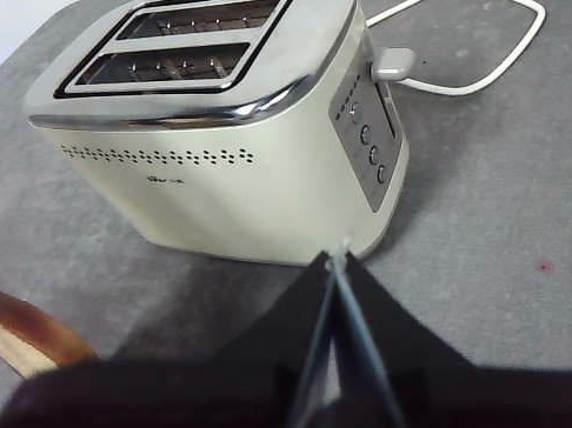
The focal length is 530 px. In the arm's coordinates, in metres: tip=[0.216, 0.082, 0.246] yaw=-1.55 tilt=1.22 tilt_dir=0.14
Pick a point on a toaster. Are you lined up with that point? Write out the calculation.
Toaster: pixel (212, 129)
Going straight down, the gripper lands: below the image
Error right in the image ≈ -0.099 m
Error up in the image ≈ 0.156 m
Image right, in the arm's axes = (cos(yaw), sin(yaw)) = (cos(-1.55), sin(-1.55)) = (0.021, -1.000)
Image up, in the arm's axes = (-sin(yaw), cos(yaw)) = (1.000, 0.021)
Move = error right · image right + error up · image up = -0.099 · (0.021, -1.000) + 0.156 · (1.000, 0.021) = (0.154, 0.102) m
Target = tip + move = (0.216, 0.082) + (0.154, 0.102) = (0.370, 0.184) m
Distance to move = √(0.154² + 0.102²) = 0.185 m
Lined up (within 0.02 m)? 0.185 ≥ 0.02, so no
